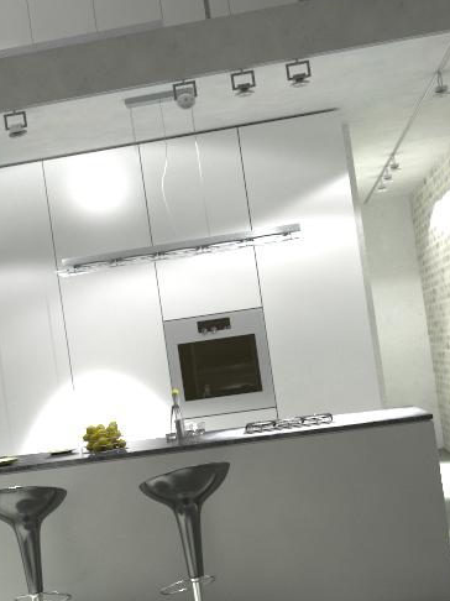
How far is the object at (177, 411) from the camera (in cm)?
639.5
